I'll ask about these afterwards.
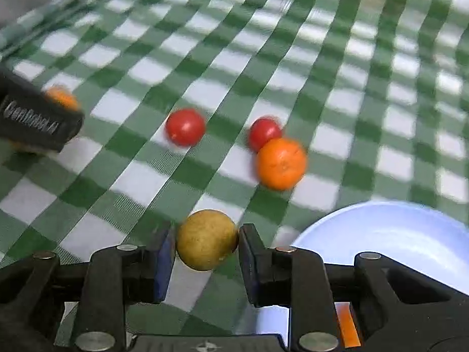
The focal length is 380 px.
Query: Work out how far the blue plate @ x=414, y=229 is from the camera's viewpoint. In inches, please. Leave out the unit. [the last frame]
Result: 9.6
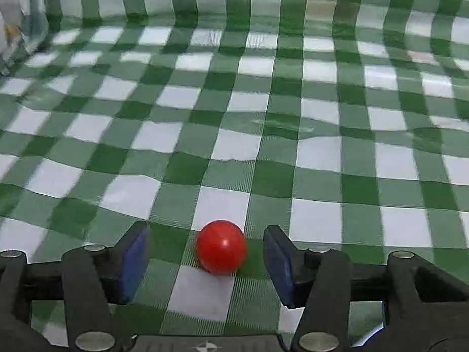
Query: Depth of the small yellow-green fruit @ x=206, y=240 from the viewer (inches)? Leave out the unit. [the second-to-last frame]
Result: 5.3
